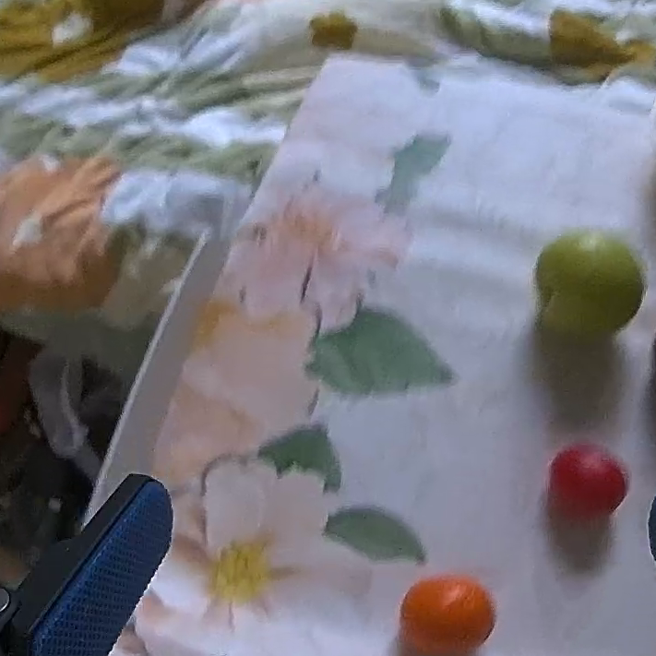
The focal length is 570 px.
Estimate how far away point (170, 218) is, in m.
0.541
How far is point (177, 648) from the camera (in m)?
0.179
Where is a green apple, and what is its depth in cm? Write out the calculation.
Location: (589, 272)
Edges: (590, 231), (590, 336)
Size in pixels = 336 - 231 = 105 px
True size ≈ 4.9 cm
Distance from the camera = focal length * true size / size in pixels = 570 * 4.9 / 105 = 26.6 cm
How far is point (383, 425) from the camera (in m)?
0.252
